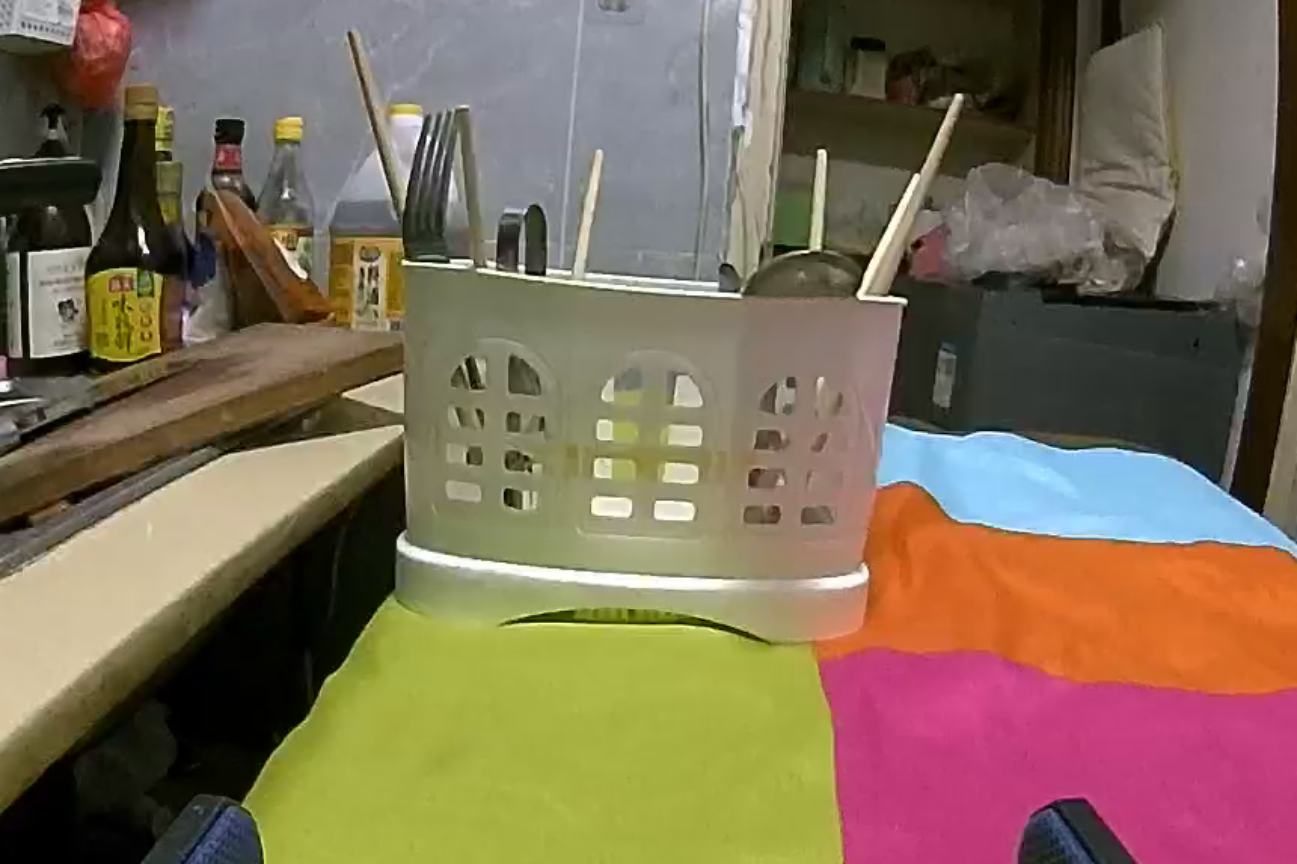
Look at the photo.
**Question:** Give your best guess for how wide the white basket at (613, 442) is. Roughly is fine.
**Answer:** Just about 12cm.

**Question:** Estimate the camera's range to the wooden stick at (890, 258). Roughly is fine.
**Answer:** About 35cm from the camera.

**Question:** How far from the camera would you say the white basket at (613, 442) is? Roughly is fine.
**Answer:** I'd say 32cm.

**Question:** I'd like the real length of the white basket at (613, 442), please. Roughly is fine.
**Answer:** Maybe 18cm.

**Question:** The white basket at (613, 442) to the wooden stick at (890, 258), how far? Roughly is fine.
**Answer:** About 14cm apart.

